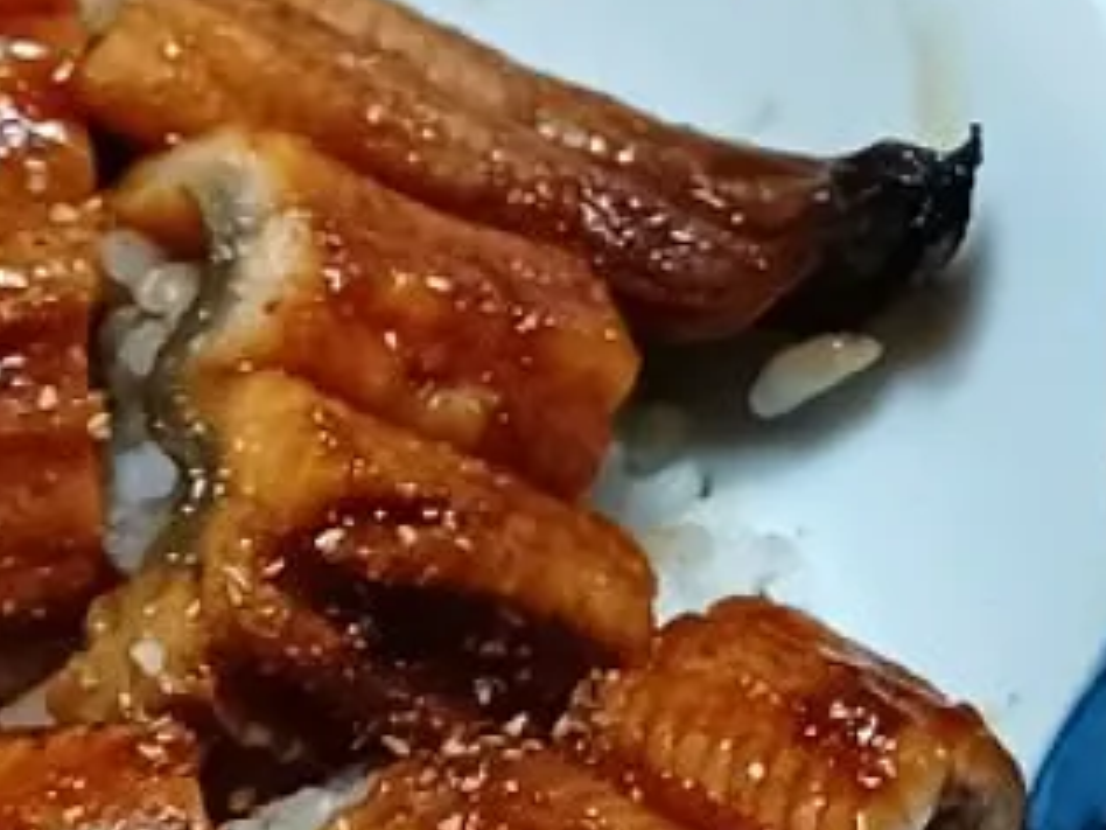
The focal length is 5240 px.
End to end, the grilled eel fillet near (516, 141) spans about 2.0 inches.
